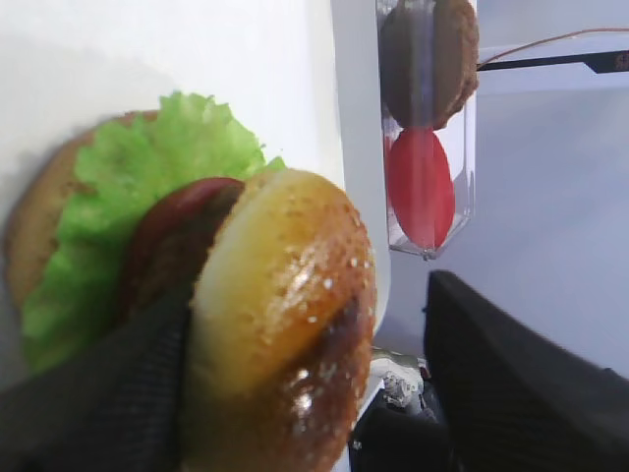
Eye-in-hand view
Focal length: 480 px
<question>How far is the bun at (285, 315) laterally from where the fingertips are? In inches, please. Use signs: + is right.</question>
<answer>-0.3</answer>
